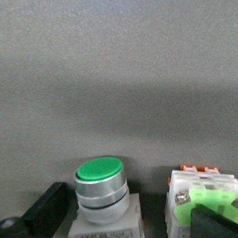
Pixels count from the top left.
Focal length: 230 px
Input: For the fingers to point straight at the green button at pixel (98,170), how much horizontal and vertical travel is needed? [cm] Roughly is fine. Positive means left and down.
Output: (2, -3)
